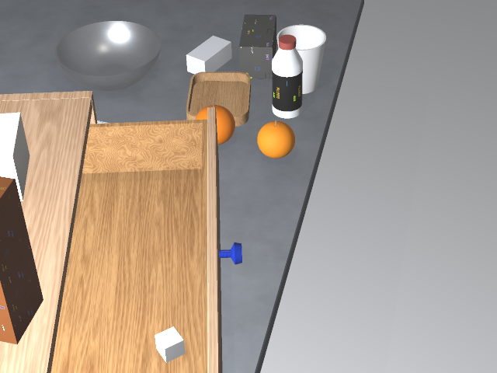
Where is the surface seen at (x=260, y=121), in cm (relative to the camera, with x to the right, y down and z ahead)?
(2.1, -11.6, 171.3)

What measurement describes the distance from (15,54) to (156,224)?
29.97 inches

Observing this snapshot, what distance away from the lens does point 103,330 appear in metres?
1.155

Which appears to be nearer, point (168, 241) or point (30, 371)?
point (30, 371)

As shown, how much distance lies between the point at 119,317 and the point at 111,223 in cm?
17.4

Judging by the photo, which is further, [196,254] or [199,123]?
[199,123]

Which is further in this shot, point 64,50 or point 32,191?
point 64,50

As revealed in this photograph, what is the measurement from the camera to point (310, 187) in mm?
1585

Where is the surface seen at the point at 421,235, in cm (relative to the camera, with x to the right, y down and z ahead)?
(43.7, 12.3, 242.9)

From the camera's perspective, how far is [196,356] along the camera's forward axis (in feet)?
3.678

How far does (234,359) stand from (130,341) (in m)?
0.204

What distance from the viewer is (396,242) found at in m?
2.409

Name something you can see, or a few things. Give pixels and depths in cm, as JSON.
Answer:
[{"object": "tray", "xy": [220, 93], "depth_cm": 177.8}]

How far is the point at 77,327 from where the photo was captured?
1160mm

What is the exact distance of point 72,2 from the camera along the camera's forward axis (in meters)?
2.060

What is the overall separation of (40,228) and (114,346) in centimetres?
16.5

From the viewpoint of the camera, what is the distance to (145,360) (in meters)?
1.118

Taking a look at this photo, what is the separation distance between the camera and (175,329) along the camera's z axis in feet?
3.674
